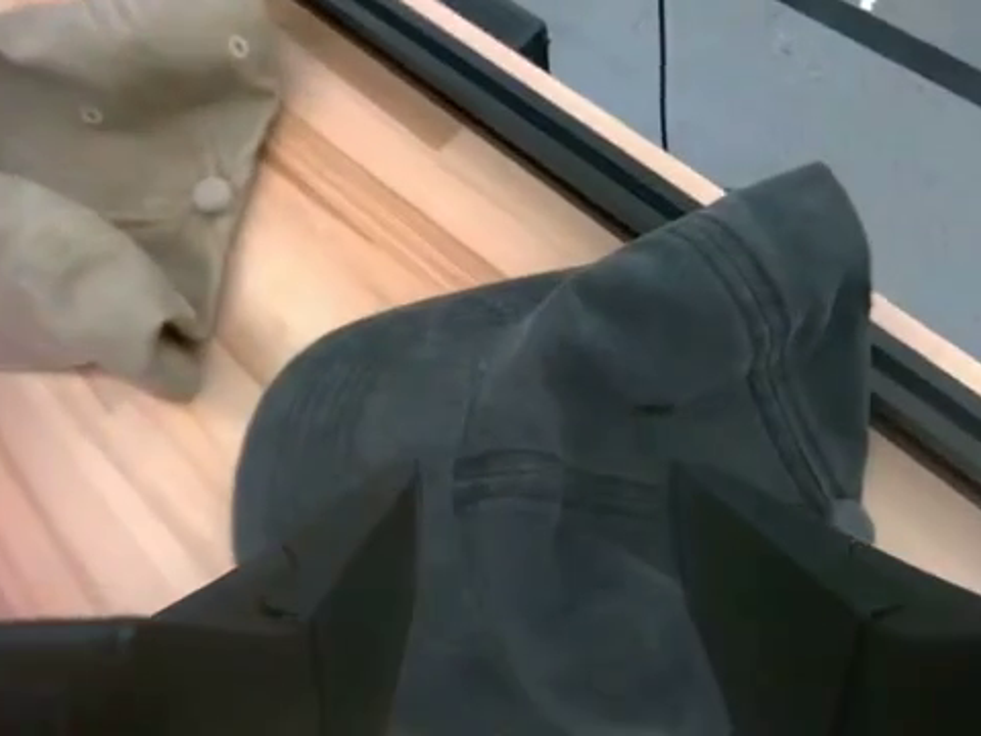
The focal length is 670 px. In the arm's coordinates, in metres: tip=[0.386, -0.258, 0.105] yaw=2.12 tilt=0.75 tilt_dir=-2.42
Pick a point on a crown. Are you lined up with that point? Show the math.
Crown: pixel (546, 536)
Spot straight below the gripper: (570, 538)
Offset right in the image ≈ -0.006 m
Offset up in the image ≈ 0.000 m
Image right, in the arm's axes = (cos(yaw), sin(yaw)) = (cos(2.12), sin(2.12)) = (-0.522, 0.853)
Image up, in the arm's axes = (-sin(yaw), cos(yaw)) = (-0.853, -0.522)
Move = offset right × image right + offset up × image up = -0.006 × (-0.522, 0.853) + 0.000 × (-0.853, -0.522) = (0.003, -0.005) m
Target = tip + move = (0.386, -0.258) + (0.003, -0.005) = (0.389, -0.263) m
Length of the move = √(0.003² + (-0.005)²) = 0.006 m
Lined up (within 0.02 m)? 0.006 < 0.02, so yes
